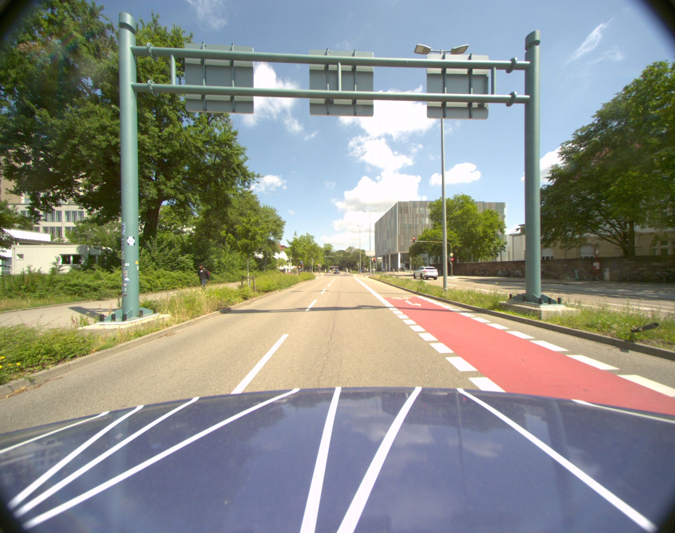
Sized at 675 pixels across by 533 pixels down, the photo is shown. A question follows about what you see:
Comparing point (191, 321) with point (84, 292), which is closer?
point (191, 321)

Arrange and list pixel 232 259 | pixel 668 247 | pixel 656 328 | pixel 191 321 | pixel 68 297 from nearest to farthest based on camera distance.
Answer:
pixel 656 328 → pixel 191 321 → pixel 68 297 → pixel 232 259 → pixel 668 247

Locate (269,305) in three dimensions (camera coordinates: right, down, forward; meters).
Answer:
(-3.23, 1.68, 11.00)

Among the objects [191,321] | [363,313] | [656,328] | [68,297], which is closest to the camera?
[656,328]

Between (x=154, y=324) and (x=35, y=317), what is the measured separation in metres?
5.59

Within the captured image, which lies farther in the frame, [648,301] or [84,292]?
[648,301]

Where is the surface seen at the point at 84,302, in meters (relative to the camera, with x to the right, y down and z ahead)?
(-10.85, 1.40, 10.10)

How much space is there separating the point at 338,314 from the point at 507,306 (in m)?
5.26

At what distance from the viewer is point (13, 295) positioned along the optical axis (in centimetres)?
960

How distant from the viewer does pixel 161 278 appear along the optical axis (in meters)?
14.7

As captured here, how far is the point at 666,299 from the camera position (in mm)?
12818

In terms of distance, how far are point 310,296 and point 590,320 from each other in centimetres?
1155

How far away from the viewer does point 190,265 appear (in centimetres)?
1655

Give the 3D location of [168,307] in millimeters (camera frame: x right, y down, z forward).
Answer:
(-5690, 1276, 7931)

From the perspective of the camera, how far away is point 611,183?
17.9 meters

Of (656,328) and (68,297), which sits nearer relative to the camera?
(656,328)

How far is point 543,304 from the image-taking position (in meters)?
6.36

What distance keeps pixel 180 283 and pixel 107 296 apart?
17.5ft

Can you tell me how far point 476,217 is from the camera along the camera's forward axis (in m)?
40.4

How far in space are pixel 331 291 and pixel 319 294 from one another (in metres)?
2.03

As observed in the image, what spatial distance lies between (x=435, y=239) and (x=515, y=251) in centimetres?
4239

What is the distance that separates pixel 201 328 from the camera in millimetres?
7021

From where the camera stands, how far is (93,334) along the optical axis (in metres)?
5.22
